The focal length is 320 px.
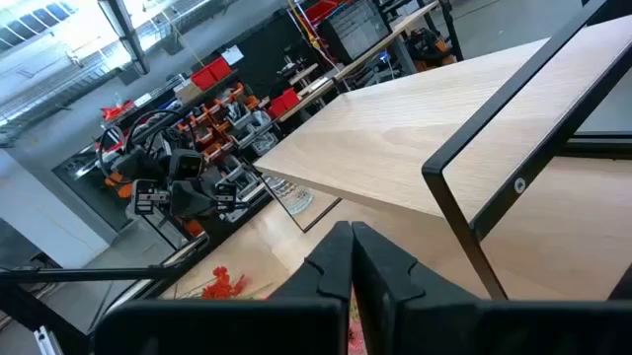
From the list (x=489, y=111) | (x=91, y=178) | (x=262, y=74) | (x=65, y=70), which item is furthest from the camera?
(x=262, y=74)

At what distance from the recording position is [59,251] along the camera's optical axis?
145.72 inches

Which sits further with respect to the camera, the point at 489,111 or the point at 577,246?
the point at 577,246

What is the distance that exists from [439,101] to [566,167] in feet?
0.597

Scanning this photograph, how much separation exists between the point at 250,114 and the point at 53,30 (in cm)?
241.3

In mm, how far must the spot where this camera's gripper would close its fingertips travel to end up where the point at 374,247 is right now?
26

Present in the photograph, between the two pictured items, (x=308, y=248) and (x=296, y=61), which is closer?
(x=308, y=248)

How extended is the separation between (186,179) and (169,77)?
4.228m

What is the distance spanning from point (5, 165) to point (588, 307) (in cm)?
489.5

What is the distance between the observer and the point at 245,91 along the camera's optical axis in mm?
2415

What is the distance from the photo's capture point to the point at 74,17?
3.108m

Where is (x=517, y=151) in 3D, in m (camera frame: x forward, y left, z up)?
(0.163, -0.103, 0.015)

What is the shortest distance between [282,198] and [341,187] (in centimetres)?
39.1

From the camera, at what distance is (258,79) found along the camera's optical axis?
4.729 m

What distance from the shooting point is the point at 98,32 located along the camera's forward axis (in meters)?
3.361

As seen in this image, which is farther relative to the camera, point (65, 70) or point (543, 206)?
point (65, 70)

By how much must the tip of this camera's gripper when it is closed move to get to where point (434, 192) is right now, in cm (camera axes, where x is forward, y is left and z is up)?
(2.7, -4.0, 1.3)

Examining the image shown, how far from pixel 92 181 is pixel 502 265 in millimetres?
4681

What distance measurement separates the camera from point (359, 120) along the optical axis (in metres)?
0.363

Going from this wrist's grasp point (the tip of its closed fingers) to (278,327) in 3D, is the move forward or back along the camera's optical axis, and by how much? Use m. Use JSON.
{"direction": "back", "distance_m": 0.074}

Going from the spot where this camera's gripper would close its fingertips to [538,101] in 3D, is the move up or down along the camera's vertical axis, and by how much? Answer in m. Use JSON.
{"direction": "up", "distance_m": 0.066}

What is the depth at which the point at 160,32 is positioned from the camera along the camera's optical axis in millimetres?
3961

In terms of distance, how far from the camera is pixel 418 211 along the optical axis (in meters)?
0.171

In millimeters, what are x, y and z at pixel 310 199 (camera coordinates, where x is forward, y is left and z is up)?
(655, 15, -41)

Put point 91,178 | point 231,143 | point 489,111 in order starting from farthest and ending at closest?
1. point 91,178
2. point 231,143
3. point 489,111

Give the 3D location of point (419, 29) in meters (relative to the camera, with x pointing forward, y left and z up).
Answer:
(3.282, -1.050, 1.559)

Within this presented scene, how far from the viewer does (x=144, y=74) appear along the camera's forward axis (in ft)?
13.432
